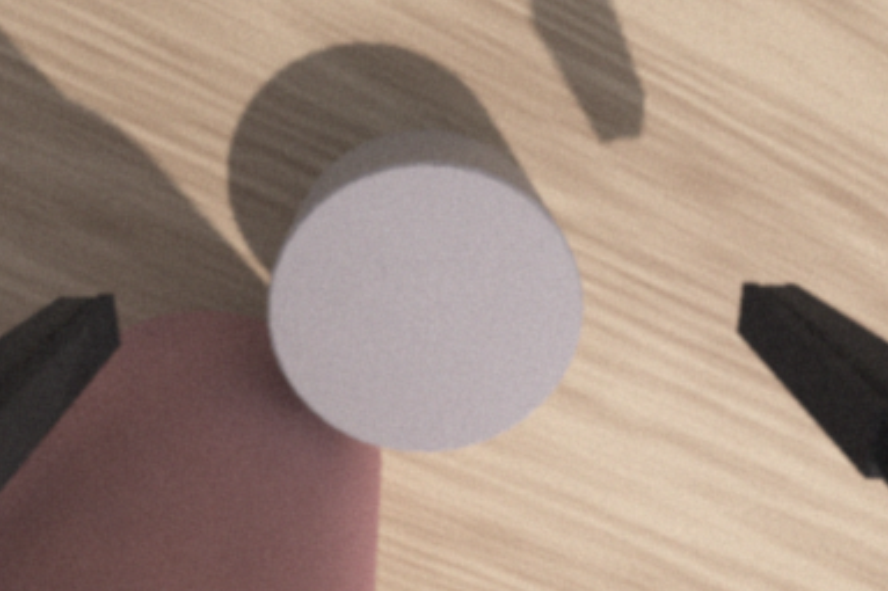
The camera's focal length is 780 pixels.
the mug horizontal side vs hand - Left.
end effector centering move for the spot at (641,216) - Right 43 mm, up 3 mm.
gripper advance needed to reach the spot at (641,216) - 40 mm.
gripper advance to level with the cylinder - 10 mm.
